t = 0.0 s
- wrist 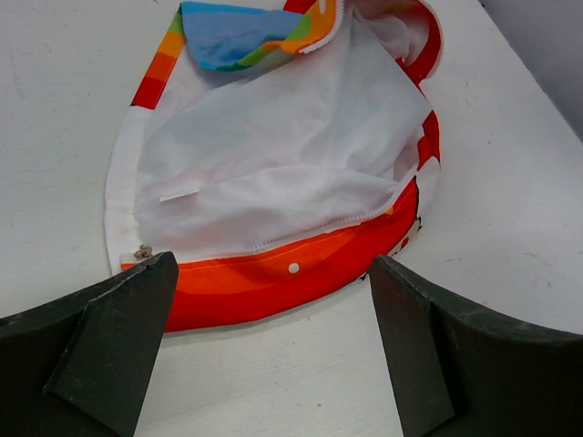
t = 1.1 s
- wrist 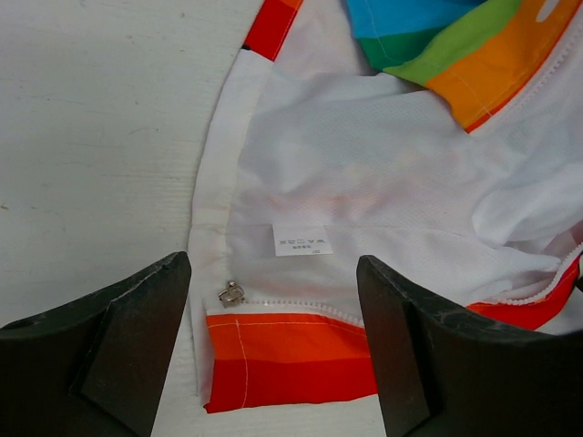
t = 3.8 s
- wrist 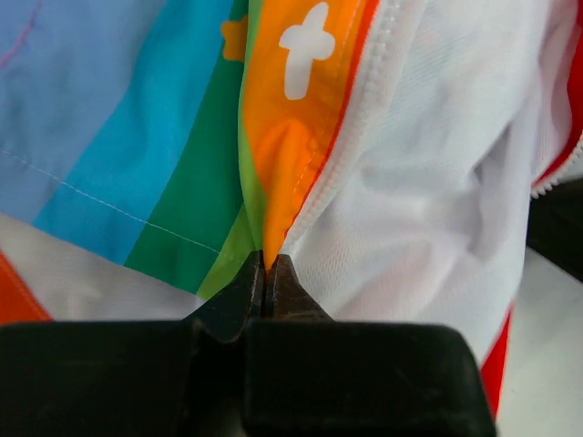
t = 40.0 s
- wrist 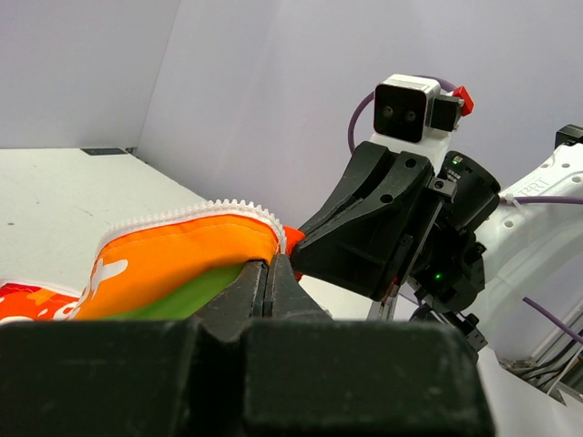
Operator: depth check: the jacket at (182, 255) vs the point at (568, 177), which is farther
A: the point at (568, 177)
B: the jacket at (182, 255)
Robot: A: the point at (568, 177)
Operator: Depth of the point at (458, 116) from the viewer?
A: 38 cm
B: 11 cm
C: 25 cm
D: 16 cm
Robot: C: 25 cm
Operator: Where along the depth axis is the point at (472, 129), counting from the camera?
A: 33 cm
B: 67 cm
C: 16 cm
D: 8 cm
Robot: B: 67 cm
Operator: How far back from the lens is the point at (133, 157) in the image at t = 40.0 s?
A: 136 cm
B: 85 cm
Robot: B: 85 cm
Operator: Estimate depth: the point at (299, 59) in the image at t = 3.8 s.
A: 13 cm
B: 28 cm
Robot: A: 13 cm
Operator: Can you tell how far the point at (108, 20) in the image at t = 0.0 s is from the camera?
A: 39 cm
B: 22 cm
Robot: A: 39 cm
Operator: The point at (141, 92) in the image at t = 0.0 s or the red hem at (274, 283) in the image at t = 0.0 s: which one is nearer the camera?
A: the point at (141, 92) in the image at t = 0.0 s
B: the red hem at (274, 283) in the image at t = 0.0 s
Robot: B: the red hem at (274, 283) in the image at t = 0.0 s
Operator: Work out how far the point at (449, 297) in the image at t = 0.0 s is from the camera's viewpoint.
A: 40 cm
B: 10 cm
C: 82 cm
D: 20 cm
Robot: B: 10 cm
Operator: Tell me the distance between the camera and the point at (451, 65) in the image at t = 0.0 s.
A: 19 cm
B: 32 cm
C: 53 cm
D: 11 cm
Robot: C: 53 cm
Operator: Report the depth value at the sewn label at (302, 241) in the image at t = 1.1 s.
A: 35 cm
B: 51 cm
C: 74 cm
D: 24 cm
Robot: D: 24 cm
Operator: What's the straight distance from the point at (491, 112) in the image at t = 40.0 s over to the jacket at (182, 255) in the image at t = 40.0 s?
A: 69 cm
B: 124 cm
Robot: A: 69 cm
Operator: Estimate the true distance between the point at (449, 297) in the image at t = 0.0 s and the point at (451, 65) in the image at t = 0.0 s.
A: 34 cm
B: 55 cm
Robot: B: 55 cm
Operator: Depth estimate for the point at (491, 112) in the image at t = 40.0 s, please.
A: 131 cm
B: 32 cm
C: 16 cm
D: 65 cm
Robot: D: 65 cm
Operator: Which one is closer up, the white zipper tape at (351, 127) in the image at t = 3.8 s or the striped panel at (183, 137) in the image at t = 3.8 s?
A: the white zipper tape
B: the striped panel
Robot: A: the white zipper tape
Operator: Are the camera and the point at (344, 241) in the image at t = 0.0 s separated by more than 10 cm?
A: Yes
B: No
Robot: A: Yes
